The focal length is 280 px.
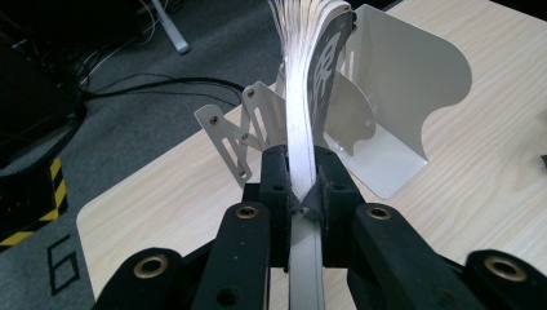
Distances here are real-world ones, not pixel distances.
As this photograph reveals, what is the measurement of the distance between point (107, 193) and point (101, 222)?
1.94 inches

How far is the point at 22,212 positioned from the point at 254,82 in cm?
121.8

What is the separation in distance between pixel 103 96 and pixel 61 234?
2.633 ft

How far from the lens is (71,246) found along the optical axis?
113.0 cm

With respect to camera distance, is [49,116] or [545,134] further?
[49,116]

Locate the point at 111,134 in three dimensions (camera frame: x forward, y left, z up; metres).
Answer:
(1.418, 0.819, 0.099)

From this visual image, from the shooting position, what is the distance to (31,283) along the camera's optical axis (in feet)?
3.537

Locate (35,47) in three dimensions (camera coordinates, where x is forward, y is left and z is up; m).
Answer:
(1.572, 1.343, 0.608)

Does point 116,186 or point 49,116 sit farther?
point 49,116

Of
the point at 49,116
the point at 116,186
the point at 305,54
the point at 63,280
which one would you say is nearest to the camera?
the point at 305,54

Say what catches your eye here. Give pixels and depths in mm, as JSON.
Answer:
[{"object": "grey floor", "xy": [61, 270], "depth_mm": 1080}, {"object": "table", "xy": [161, 194], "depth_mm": 420}]

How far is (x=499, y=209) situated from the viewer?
326 mm

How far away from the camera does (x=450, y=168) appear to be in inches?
14.24

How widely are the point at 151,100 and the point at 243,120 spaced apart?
1362 millimetres

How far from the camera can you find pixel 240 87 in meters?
1.425

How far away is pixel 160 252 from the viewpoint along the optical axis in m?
0.063

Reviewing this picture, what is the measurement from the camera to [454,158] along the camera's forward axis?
14.48 inches

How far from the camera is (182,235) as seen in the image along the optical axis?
379 mm
